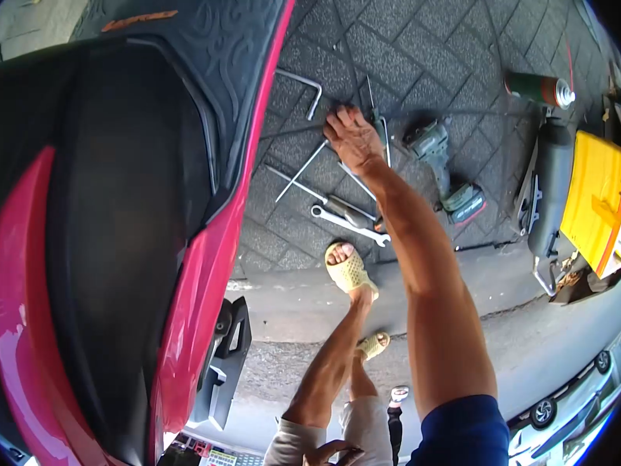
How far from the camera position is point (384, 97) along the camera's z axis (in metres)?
0.449

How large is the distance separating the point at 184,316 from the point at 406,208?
0.932 feet

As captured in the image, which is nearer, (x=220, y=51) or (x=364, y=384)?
(x=220, y=51)

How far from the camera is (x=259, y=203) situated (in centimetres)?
62.0

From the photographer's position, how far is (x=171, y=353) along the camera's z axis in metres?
0.178

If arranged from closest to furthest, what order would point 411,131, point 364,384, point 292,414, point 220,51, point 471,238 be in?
point 220,51, point 292,414, point 411,131, point 471,238, point 364,384

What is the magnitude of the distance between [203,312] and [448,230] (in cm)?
64.2

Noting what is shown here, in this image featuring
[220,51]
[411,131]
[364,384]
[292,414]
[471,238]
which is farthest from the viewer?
[364,384]

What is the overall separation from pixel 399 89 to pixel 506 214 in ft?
1.629

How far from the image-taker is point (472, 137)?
1.521ft

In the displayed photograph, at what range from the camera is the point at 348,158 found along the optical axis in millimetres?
436

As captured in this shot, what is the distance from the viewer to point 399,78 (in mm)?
419

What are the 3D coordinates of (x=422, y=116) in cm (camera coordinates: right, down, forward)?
(26.1, -26.2, 46.1)

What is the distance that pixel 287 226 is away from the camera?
65.0cm

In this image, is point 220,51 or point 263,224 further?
point 263,224

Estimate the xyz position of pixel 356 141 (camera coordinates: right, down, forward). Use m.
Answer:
(0.086, -0.168, 0.417)

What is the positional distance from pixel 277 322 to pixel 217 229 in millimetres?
923

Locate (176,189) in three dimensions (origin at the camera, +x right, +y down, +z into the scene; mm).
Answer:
(-112, -36, 177)

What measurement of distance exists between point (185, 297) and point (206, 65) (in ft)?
0.758

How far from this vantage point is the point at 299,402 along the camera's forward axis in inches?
14.75

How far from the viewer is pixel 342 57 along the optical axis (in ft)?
1.342

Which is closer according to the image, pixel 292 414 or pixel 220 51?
pixel 220 51

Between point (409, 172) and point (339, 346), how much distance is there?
1.464ft
